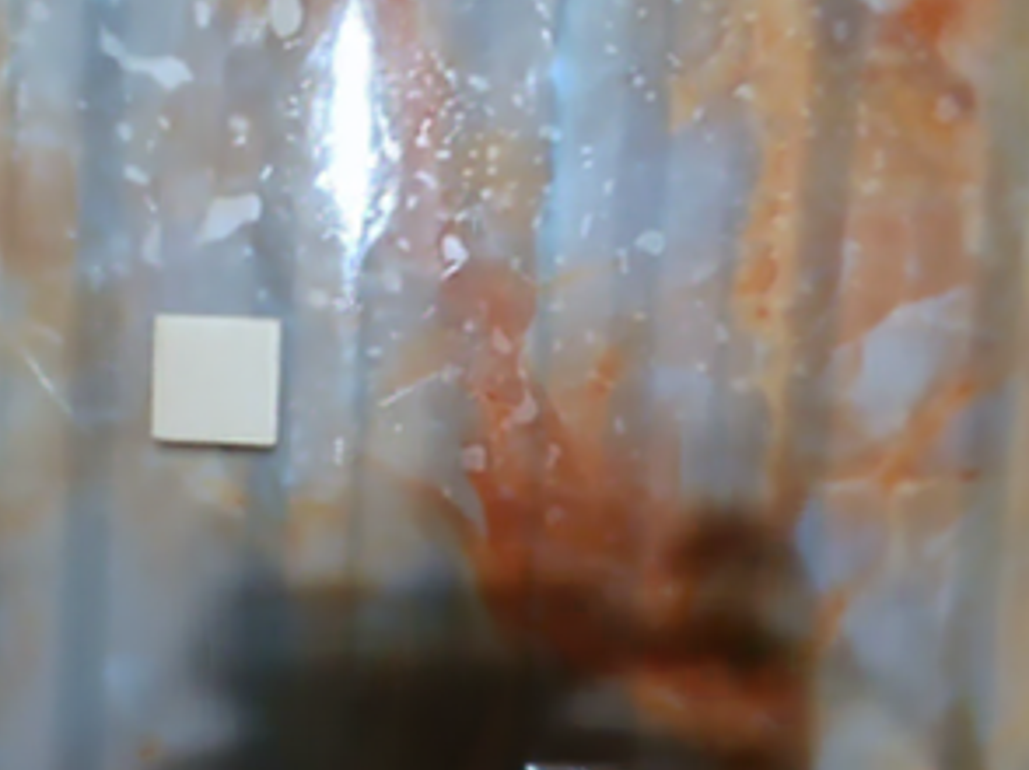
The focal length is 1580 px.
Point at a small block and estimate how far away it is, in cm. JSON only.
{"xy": [211, 355], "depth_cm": 37.2}
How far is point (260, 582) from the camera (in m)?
0.405
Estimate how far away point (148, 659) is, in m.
0.406
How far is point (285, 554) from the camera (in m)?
0.404
